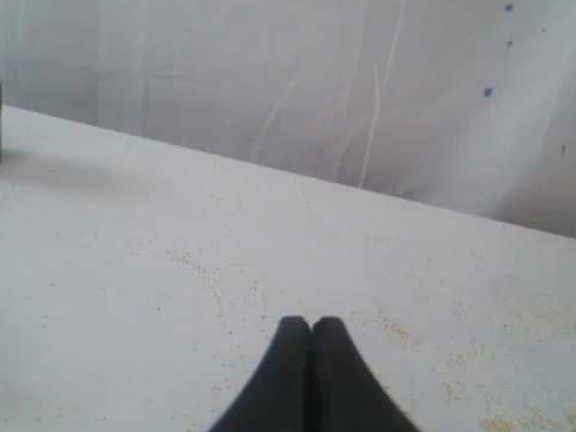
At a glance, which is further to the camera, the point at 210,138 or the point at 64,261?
the point at 210,138

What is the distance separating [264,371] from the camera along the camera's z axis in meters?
0.093

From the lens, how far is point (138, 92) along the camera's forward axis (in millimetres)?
768

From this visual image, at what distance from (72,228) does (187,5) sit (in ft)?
1.091

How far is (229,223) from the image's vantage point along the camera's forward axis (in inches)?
23.35

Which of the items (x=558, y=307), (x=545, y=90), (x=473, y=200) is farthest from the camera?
(x=473, y=200)

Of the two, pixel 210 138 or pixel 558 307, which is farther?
pixel 210 138

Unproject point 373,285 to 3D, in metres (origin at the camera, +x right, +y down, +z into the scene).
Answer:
(0.080, 0.065, 0.544)

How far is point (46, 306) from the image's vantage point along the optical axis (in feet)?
1.392

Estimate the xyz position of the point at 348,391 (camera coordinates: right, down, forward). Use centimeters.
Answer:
(0.9, 2.6, 8.6)

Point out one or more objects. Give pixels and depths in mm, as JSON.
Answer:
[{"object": "white curtain", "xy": [283, 53], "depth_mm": 721}]

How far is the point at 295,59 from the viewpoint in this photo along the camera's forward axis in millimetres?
723

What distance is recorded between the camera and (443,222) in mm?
708

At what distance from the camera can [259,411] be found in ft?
0.267

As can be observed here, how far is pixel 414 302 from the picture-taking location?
1.743ft

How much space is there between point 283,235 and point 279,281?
0.086 m

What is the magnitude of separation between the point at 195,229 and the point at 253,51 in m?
0.273

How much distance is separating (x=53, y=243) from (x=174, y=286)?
11.1cm
